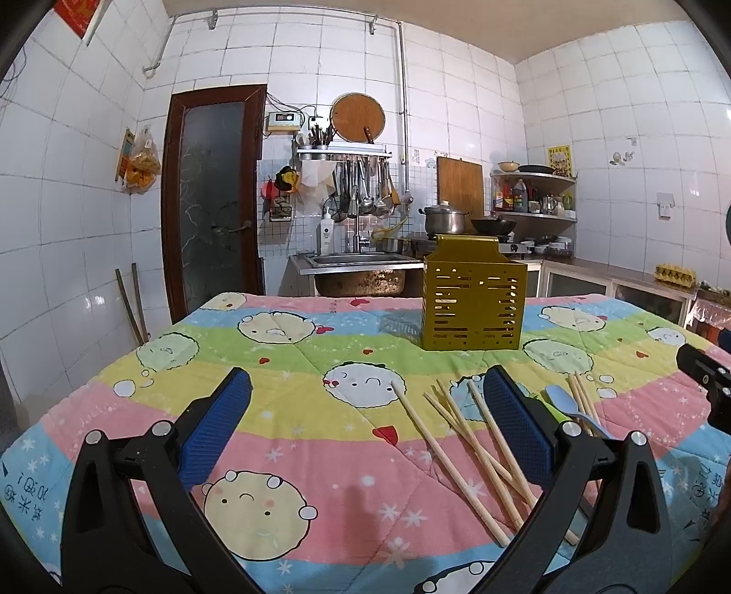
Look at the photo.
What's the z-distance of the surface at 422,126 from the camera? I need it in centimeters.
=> 175.1 cm
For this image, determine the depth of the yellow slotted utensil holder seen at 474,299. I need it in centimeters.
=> 37.6 cm
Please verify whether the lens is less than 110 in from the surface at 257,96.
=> yep
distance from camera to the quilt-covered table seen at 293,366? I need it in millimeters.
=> 341 mm
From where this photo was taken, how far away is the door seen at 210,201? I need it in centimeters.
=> 145.2 cm
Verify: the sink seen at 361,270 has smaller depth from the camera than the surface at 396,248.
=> yep
